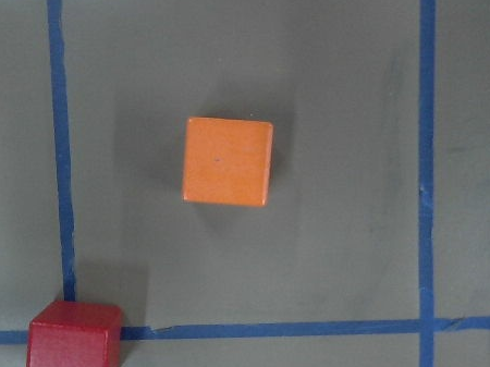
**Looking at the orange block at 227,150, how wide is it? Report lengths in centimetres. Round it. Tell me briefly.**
The orange block at 227,150 is roughly 5 centimeters across.

